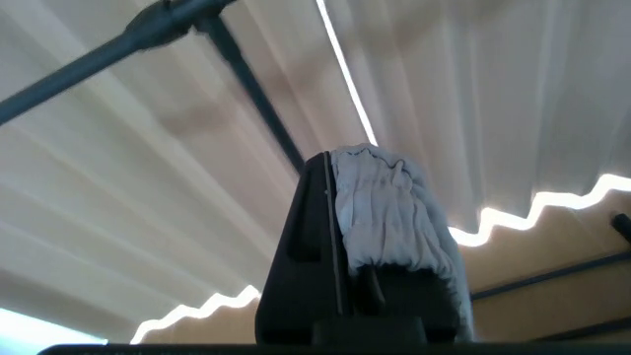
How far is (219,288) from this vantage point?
1.254 metres

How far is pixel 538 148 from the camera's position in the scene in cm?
85.5

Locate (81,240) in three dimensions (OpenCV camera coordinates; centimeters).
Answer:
(-66.4, 18.4, 93.8)

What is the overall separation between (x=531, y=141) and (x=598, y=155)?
24.9 centimetres

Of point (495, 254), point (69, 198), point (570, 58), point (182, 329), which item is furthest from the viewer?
point (182, 329)

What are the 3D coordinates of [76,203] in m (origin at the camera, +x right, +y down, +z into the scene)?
(-0.597, 0.067, 0.826)

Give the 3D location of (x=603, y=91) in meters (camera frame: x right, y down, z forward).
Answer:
(0.694, -0.202, 0.737)

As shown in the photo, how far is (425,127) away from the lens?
765mm

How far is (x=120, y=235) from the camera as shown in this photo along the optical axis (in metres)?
0.940

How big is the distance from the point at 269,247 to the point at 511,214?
0.817 metres

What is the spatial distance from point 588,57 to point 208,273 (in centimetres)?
123.7

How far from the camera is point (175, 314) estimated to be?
4.500 ft

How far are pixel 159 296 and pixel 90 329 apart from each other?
425 mm

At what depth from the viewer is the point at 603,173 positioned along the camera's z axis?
0.951 metres

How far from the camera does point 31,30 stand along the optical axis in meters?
0.533

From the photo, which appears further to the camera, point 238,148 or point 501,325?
point 501,325

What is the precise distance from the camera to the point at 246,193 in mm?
867

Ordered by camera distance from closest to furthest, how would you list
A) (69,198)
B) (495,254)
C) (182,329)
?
(69,198) → (495,254) → (182,329)

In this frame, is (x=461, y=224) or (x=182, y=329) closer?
(x=461, y=224)

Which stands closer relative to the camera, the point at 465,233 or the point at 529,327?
the point at 529,327

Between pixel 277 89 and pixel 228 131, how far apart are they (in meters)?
0.153

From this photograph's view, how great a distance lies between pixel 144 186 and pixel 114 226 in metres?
0.202

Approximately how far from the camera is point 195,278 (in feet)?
3.882
